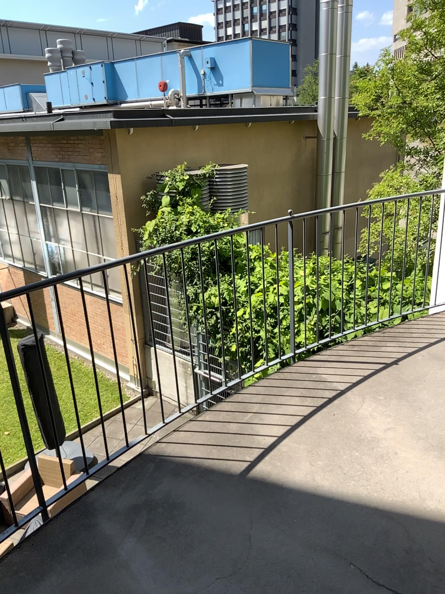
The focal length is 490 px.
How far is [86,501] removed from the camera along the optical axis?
2217mm

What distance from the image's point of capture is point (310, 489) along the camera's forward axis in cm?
224

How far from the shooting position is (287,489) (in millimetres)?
2246

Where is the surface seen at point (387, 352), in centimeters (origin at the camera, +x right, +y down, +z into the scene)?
(117, 44, 349)

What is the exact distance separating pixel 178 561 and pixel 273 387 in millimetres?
1373

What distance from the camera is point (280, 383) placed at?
315 centimetres

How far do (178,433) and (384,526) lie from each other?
1.13 m

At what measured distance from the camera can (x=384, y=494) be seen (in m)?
2.19

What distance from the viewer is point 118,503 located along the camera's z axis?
2.20 metres

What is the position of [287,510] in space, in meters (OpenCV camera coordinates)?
(0.28, 0.95, 2.12)

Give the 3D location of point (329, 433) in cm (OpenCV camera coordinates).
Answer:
(57, 76, 262)

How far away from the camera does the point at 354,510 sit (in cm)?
211

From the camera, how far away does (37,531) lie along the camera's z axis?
2064 millimetres

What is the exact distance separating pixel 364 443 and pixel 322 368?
809 mm

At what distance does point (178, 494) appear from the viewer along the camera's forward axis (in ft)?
7.36
